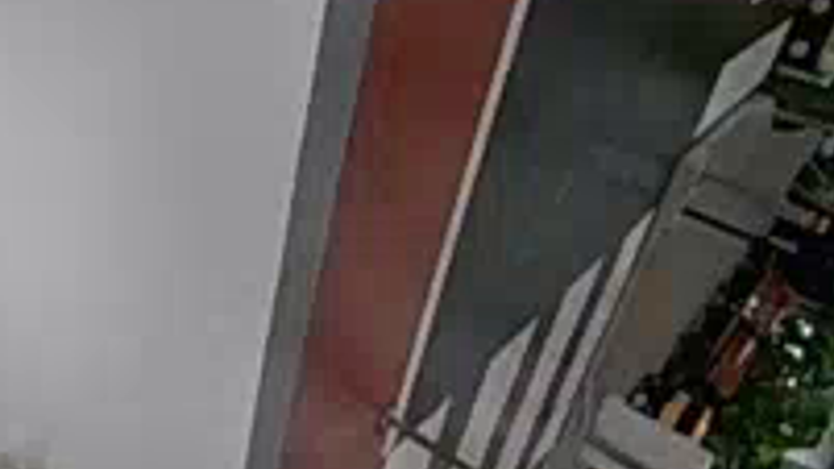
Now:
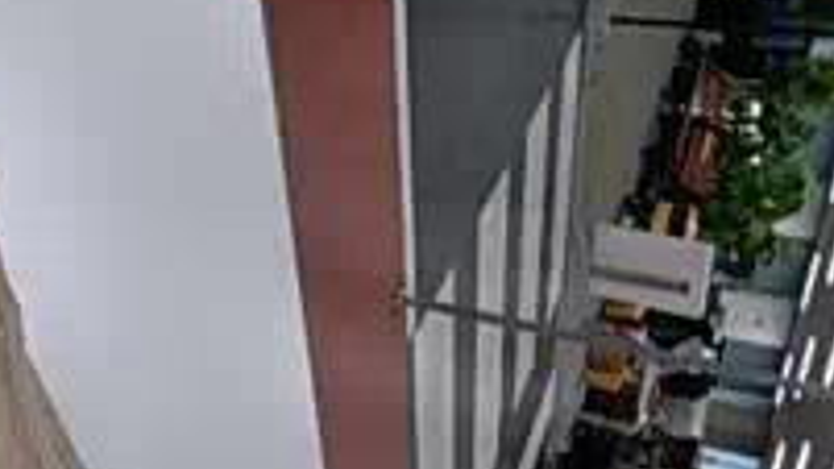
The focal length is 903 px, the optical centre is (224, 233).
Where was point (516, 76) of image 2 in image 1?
[580, 231]
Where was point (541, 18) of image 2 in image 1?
[621, 185]
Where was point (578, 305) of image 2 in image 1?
[564, 464]
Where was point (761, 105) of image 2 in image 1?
[813, 330]
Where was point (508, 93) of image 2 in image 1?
[567, 244]
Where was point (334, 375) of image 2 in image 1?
[300, 467]
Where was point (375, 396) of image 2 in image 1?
out of view
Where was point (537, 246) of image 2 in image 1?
[543, 393]
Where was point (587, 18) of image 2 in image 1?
[663, 200]
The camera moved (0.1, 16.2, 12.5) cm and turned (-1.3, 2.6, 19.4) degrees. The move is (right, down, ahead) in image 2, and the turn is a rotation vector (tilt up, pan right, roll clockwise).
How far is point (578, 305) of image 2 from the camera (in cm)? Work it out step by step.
Same point in image 1: (564, 464)
Lens distortion: small
Without the rotation = (564, 464) rotated by (1.3, -2.6, -19.4) degrees = (570, 323)
Disparity in y = 323 - 305 = 18 px
Pixels from centre = 323 - 233 = 90 px
Depth = (focal length * move down - pixels from centre * move ahead) / disparity = (903 * 16.2 - 90 * 12.5) / 18 = (14628.6 - 1125) / 18 = 13503.6 / 18 = 750.2 cm
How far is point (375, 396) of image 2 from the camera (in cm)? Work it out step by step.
Same point in image 1: out of view, so can't triangulate
Depth ~ 357.0 cm
